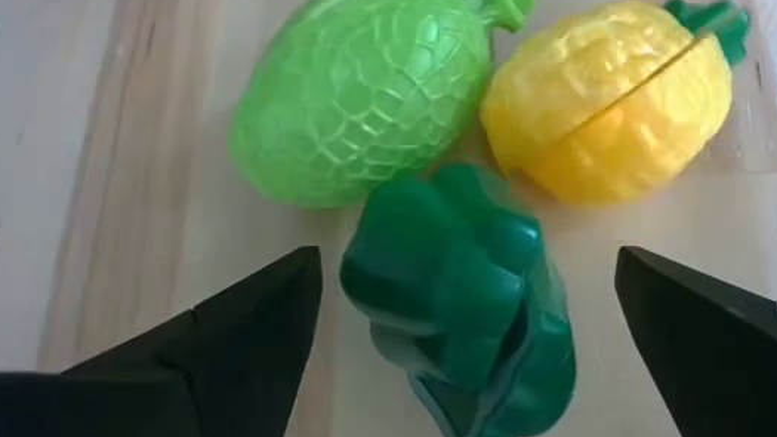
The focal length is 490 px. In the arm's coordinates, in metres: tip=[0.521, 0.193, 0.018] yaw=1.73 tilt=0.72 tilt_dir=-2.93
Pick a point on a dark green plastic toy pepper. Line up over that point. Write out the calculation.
Dark green plastic toy pepper: at (450, 280)
Where the gripper would land: (481, 266)
Offset right in the picture ≈ -0.006 m
Offset up in the picture ≈ -0.008 m
Picture right, in the arm's axes = (cos(yaw), sin(yaw)) = (cos(1.73), sin(1.73)) = (-0.159, 0.987)
Picture up, in the arm's axes = (-sin(yaw), cos(yaw)) = (-0.987, -0.159)
Move = offset right * picture right + offset up * picture up = -0.006 * (-0.159, 0.987) + (-0.008) * (-0.987, -0.159) = (0.009, -0.005) m
Goal = tip + move = (0.521, 0.193) + (0.009, -0.005) = (0.530, 0.188) m
Length of the move = sqrt(0.009^2 + (-0.005)^2) = 0.010 m
Lined up before the move (within 0.02 m)? 0.010 < 0.02, so yes
